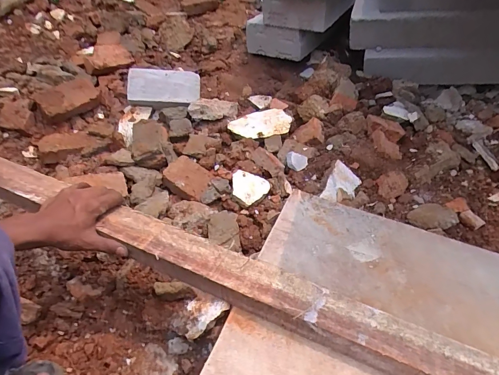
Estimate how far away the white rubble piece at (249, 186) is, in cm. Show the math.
Edges: (232, 188), (270, 188)
Actual size ≈ 8.6 cm
Size in the image = 270 − 232 = 38 px
Focal length ≈ 340 px
Depth = focal length × actual size ÷ size in the image = 340 × 8.6 ÷ 38 = 76.9 cm
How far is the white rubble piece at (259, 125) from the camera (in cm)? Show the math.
Edges: (228, 129), (291, 117)
Actual size ≈ 17.6 cm
Size in the image = √((291 − 228)² + (129 − 117)²) = 64 px
Depth = focal length × actual size ÷ size in the image = 340 × 17.6 ÷ 64 = 93.5 cm
